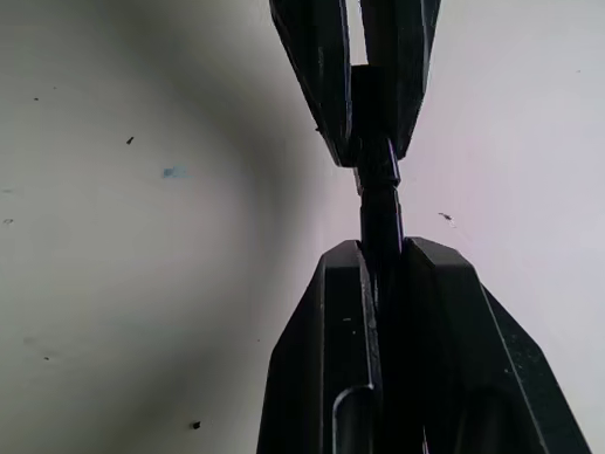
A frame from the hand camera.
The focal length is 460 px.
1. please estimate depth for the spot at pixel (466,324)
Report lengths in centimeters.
6.4cm
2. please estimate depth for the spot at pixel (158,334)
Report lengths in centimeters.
10.1cm
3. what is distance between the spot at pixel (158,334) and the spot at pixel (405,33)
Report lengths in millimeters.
83mm
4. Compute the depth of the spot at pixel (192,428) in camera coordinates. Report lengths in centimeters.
9.1cm
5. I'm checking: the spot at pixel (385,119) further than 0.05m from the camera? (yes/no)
yes
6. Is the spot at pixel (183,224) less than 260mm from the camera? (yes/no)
yes
